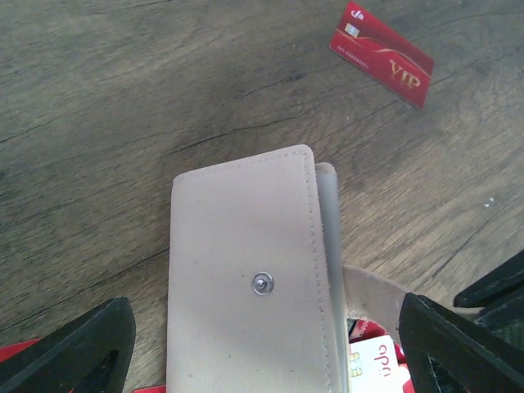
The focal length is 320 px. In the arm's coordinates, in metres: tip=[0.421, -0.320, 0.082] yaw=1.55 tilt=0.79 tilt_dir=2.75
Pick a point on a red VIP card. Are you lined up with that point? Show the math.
Red VIP card: pixel (363, 40)
Going straight down, the gripper lands at: (240, 312)
Offset right in the image ≈ 0.102 m
Offset up in the image ≈ 0.187 m
Image right, in the arm's axes = (cos(yaw), sin(yaw)) = (cos(1.55), sin(1.55)) = (0.021, 1.000)
Image up, in the arm's axes = (-sin(yaw), cos(yaw)) = (-1.000, 0.021)
Move = offset right × image right + offset up × image up = 0.102 × (0.021, 1.000) + 0.187 × (-1.000, 0.021) = (-0.185, 0.106) m
Goal = tip + move = (0.421, -0.320) + (-0.185, 0.106) = (0.236, -0.214) m
Length of the move = √((-0.185)² + 0.106²) = 0.213 m
Lined up (within 0.02 m)? 0.213 ≥ 0.02, so no
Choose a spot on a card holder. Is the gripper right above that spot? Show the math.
Card holder: pixel (257, 311)
Going straight down, the gripper lands at: (240, 312)
Offset right in the image ≈ 0.006 m
Offset up in the image ≈ 0.000 m
Image right, in the arm's axes = (cos(yaw), sin(yaw)) = (cos(1.55), sin(1.55)) = (0.021, 1.000)
Image up, in the arm's axes = (-sin(yaw), cos(yaw)) = (-1.000, 0.021)
Move = offset right × image right + offset up × image up = 0.006 × (0.021, 1.000) + 0.000 × (-1.000, 0.021) = (0.000, 0.006) m
Goal = tip + move = (0.421, -0.320) + (0.000, 0.006) = (0.421, -0.314) m
Length of the move = √(0.000² + 0.006²) = 0.006 m
Lined up (within 0.02 m)? 0.006 < 0.02, so yes
